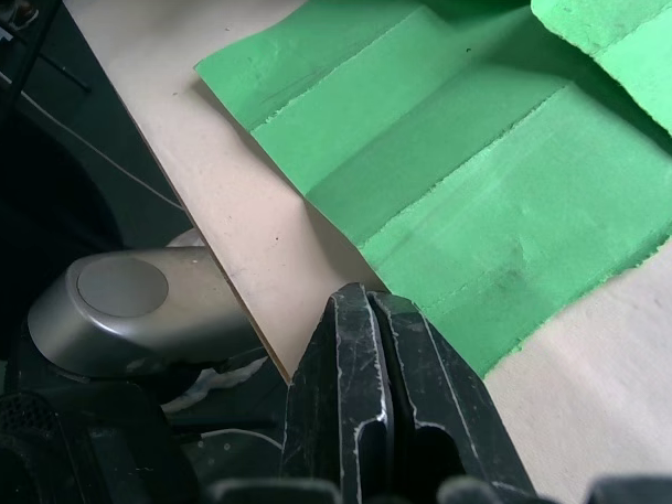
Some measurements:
range to the point at x=477, y=161 (centimeters) = 10.5
the point at x=460, y=75 to the point at x=388, y=364 straight line (centimeters) = 9.0
front-most of the point at x=66, y=441, the point at x=460, y=75 = point at x=460, y=75
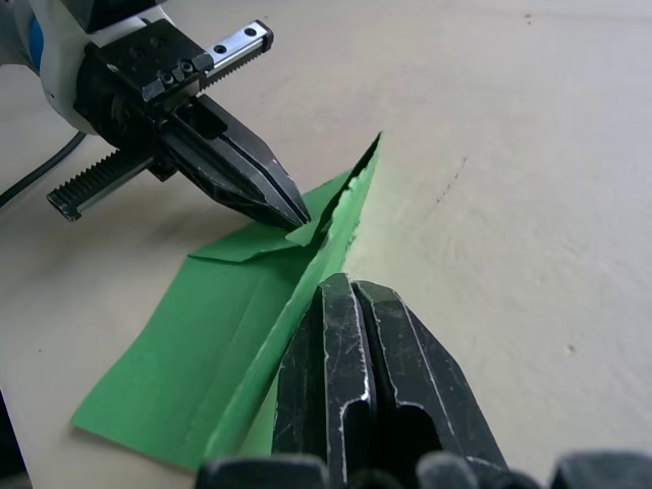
range to the point at x=420, y=337 (centimeters) = 7.1
the point at x=347, y=115 to the point at x=408, y=349 straight line (centimeters) = 18.4
front-most of the point at x=549, y=95, the point at x=631, y=157 = point at x=631, y=157
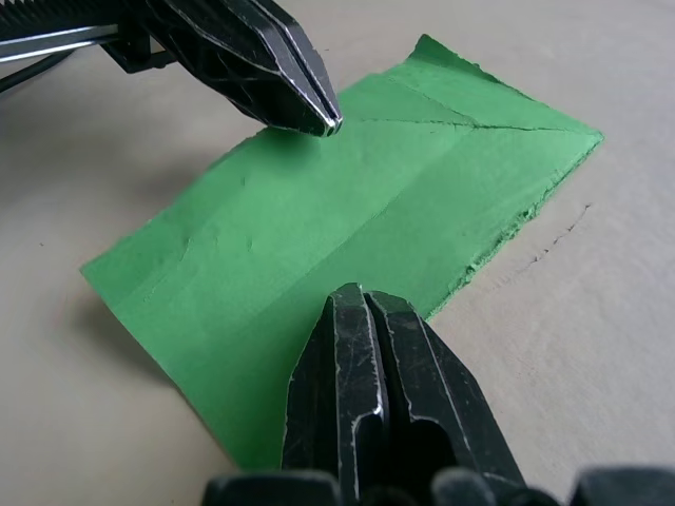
range to the point at x=518, y=66 (centimeters) = 17.3
the point at x=435, y=260 to the point at x=476, y=146 straight line (centimeters) = 4.3
front-most of the point at x=407, y=353, the point at x=597, y=206 = point at x=407, y=353
